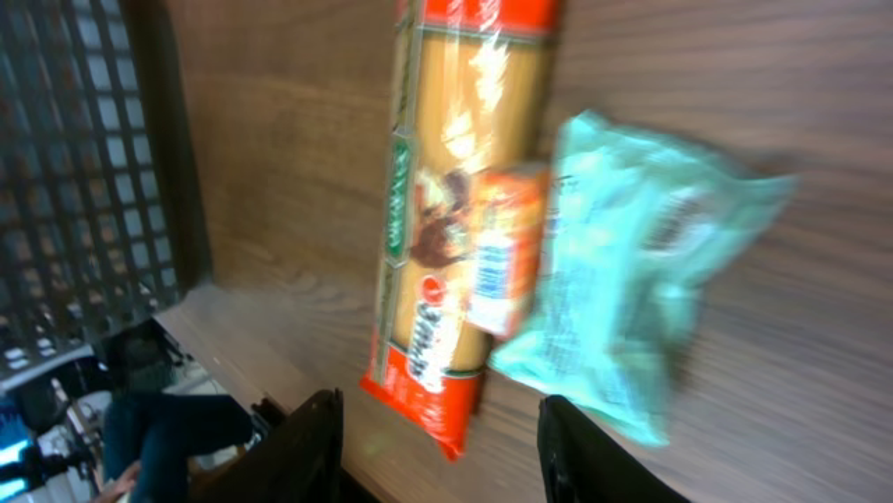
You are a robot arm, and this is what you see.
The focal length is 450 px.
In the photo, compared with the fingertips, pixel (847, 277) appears higher.
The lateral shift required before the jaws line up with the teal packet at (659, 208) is 8.1 centimetres to the right.
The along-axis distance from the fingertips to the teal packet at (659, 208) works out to 8.9 centimetres.
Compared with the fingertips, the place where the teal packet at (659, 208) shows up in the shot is higher.
